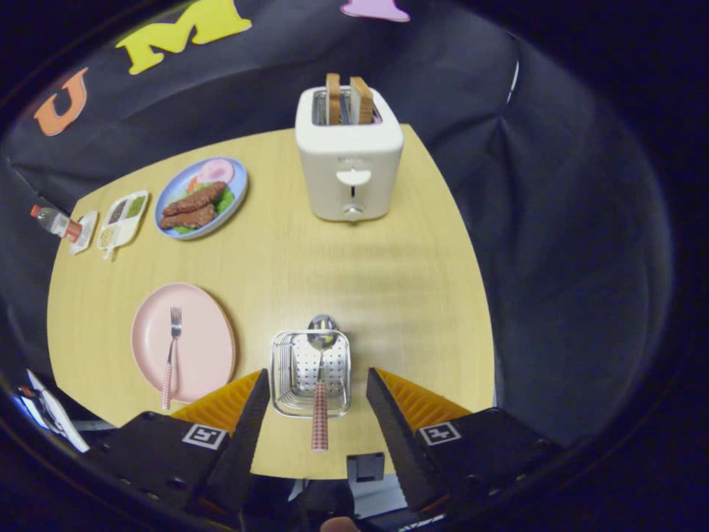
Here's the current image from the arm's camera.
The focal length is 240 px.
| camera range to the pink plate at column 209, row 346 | 10.8 in |
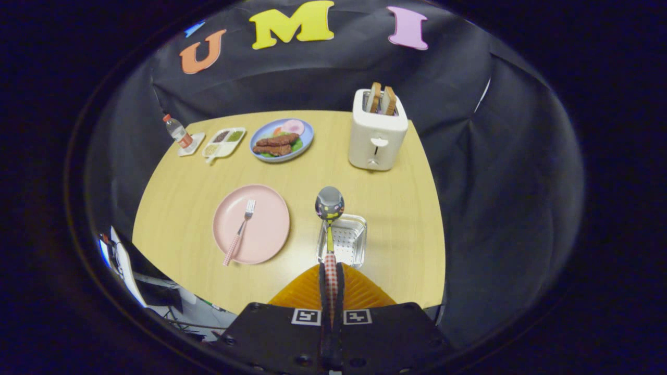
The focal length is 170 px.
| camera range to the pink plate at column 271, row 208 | 14.6 in |
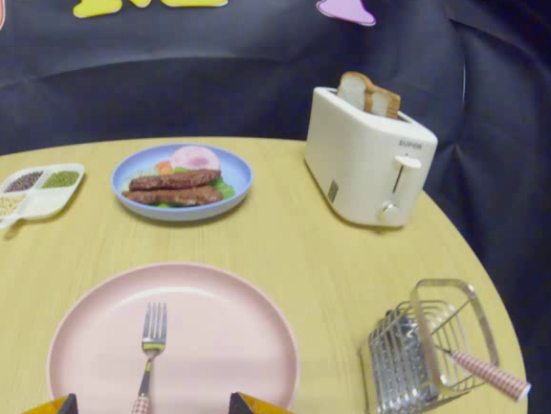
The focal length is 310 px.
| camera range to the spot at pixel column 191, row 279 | 10.9 in |
